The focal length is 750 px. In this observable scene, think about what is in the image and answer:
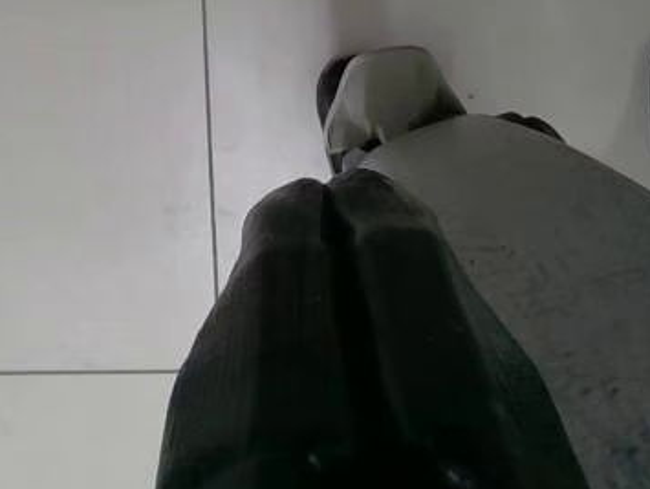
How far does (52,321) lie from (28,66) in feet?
0.759

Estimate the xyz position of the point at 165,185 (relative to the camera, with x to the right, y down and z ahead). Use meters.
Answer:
(-0.136, -0.050, 0.626)

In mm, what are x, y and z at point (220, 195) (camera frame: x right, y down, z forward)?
(-90, -43, 635)

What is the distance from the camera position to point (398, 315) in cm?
6.6

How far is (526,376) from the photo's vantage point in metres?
0.068

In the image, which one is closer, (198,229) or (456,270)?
(456,270)

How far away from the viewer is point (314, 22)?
58.7 cm

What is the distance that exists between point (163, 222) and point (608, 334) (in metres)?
0.554

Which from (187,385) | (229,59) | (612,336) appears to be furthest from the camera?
(229,59)

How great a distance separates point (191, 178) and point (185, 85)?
81mm

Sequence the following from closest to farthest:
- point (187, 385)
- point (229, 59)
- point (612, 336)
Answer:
point (187, 385) < point (612, 336) < point (229, 59)

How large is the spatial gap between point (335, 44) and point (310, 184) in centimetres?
52.3

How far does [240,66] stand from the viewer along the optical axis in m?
0.595

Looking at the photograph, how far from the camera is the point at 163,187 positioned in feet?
2.055

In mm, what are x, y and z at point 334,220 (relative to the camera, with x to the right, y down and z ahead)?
(1, -3, 83)

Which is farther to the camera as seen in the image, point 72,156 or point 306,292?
point 72,156

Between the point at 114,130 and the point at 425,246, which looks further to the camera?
the point at 114,130

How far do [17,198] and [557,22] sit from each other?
18.72 inches

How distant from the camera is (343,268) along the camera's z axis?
0.247 ft

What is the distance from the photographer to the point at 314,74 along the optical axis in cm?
60.3

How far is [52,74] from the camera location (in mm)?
583

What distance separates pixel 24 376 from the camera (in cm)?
69.4
